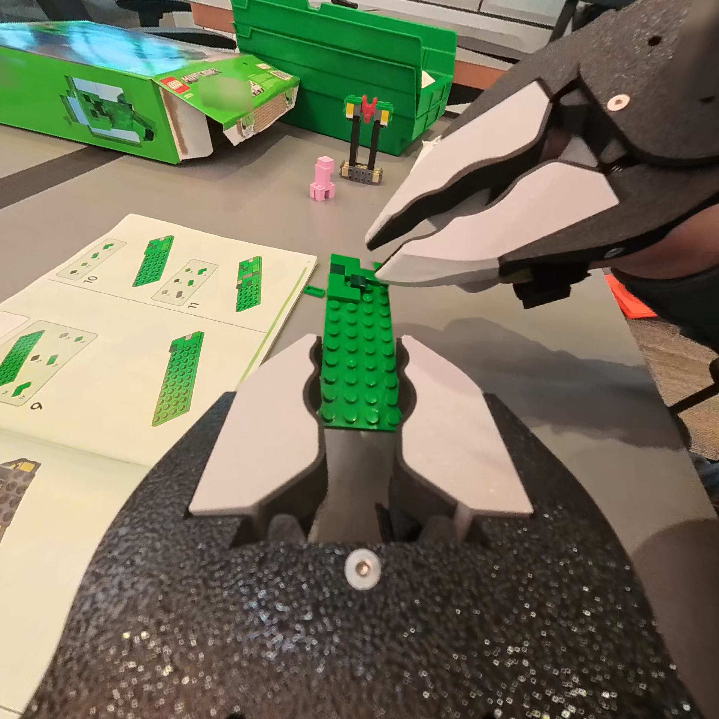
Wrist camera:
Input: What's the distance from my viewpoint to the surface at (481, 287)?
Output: Estimated at 160 mm.
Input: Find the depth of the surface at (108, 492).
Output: Close to 130 mm.
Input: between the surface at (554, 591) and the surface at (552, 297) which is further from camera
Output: The surface at (552, 297), by depth.
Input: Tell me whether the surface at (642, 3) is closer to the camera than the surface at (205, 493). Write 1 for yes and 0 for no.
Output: 0
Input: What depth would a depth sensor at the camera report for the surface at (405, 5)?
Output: 2798 mm from the camera.
